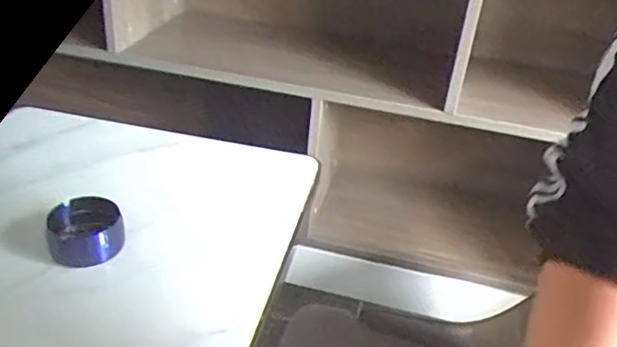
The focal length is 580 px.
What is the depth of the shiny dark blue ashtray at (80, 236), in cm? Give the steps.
Endpoints: (45, 231), (125, 231)
Actual span ≈ 10.7 cm
Span in pixels = 125 − 45 = 80 px
Distance = focal length × actual span / span in pixels = 580 × 10.7 / 80 = 77.6 cm
